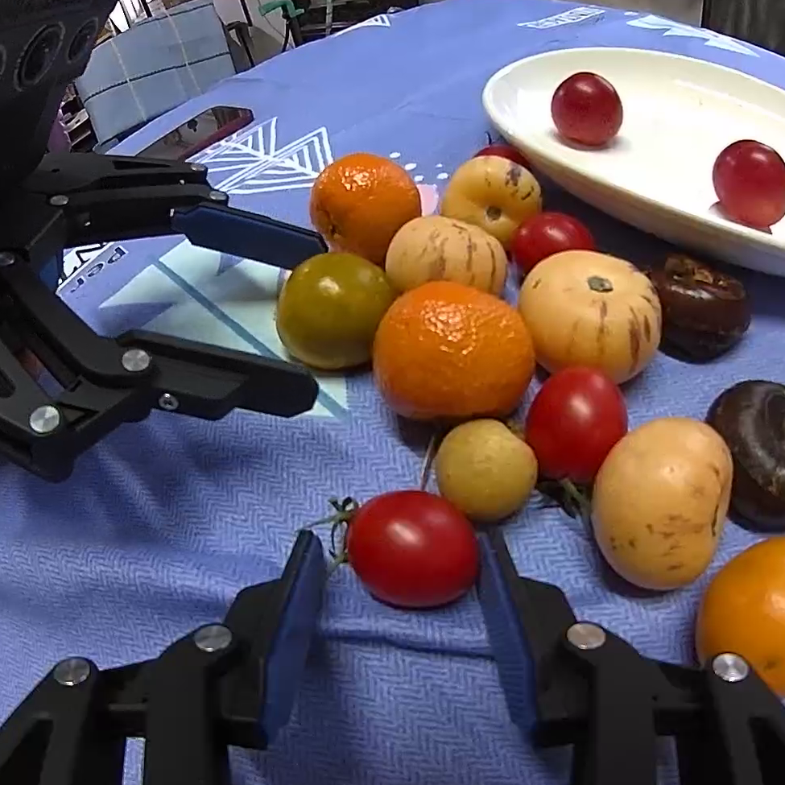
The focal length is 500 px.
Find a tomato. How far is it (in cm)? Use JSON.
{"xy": [412, 550], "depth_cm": 10.7}
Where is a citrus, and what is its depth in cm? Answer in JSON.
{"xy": [333, 310], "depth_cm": 14.9}
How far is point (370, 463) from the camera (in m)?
0.145
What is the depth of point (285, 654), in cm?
7.9
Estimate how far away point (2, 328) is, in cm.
10.5
